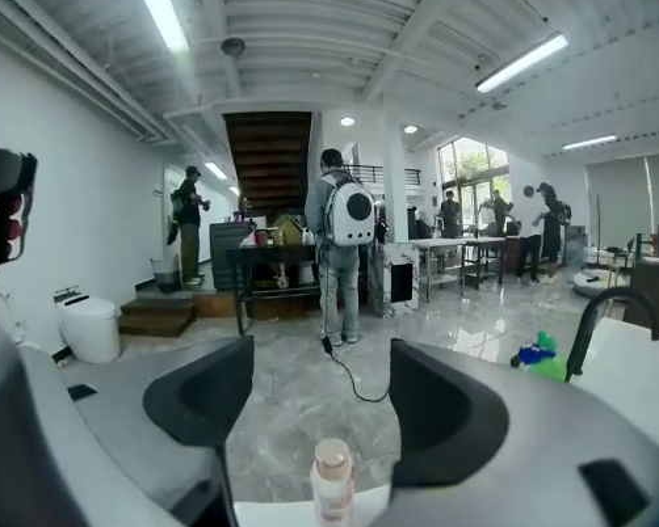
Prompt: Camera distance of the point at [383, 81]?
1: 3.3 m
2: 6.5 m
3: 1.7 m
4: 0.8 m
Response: 3

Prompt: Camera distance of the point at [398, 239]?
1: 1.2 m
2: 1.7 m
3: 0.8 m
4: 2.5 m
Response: 4

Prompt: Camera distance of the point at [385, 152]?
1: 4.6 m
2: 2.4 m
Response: 2

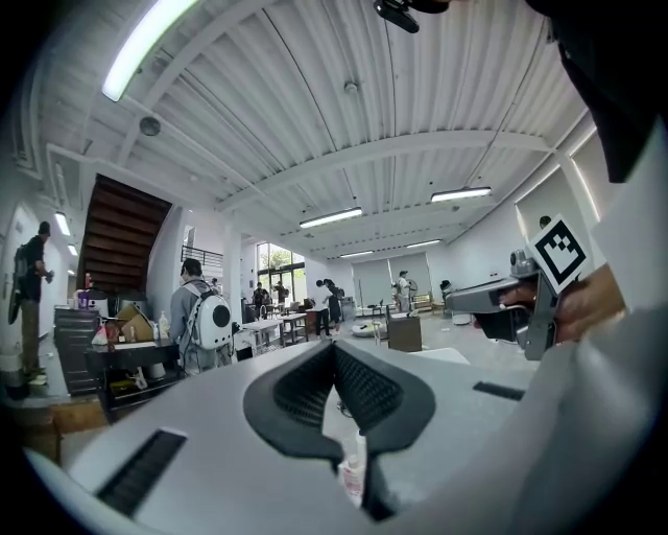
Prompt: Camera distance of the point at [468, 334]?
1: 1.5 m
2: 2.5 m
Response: 2

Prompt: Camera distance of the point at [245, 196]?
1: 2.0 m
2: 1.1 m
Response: 1

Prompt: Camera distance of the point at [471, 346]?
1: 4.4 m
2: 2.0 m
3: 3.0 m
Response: 2

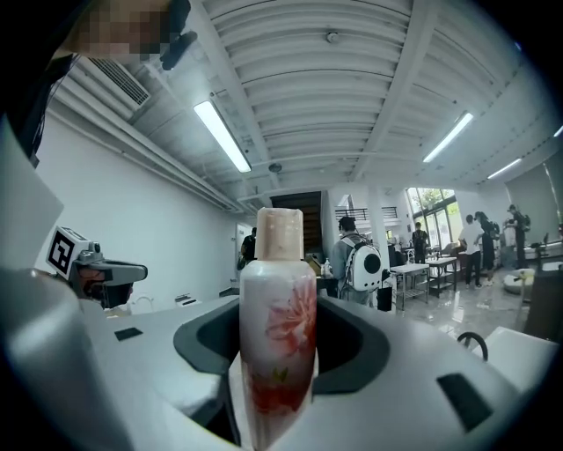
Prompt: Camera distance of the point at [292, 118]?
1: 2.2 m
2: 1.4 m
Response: 2

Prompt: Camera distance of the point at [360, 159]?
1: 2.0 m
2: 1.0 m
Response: 1

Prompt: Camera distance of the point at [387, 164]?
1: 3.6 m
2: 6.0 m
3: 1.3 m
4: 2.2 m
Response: 4

